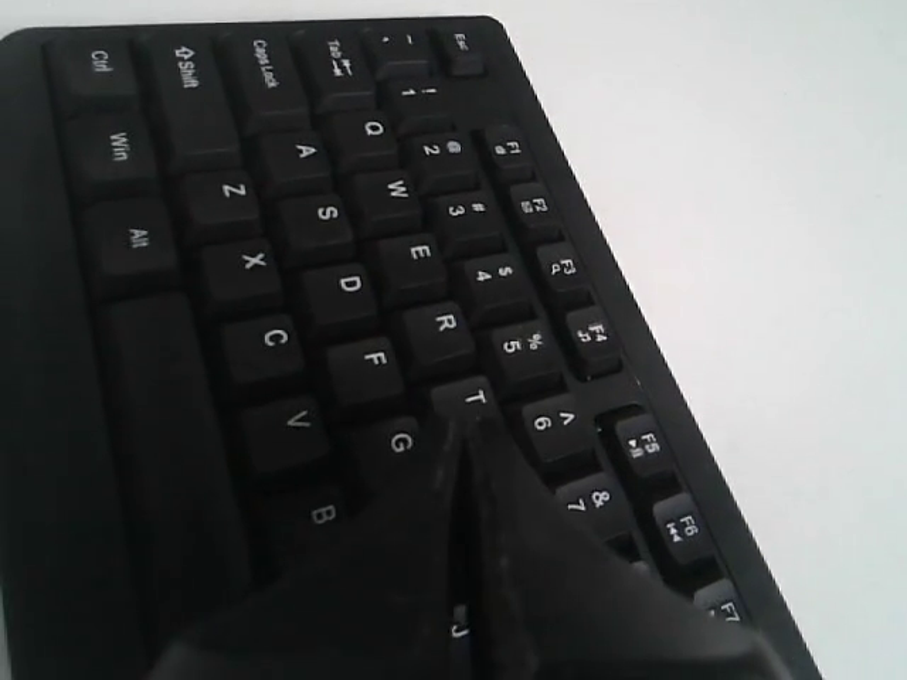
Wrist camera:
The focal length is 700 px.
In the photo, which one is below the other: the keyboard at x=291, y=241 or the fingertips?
The fingertips

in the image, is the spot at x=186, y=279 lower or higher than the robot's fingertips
Higher

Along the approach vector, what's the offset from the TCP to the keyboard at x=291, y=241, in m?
0.051 meters

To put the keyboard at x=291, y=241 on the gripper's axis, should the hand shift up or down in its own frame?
Up

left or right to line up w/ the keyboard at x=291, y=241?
Left

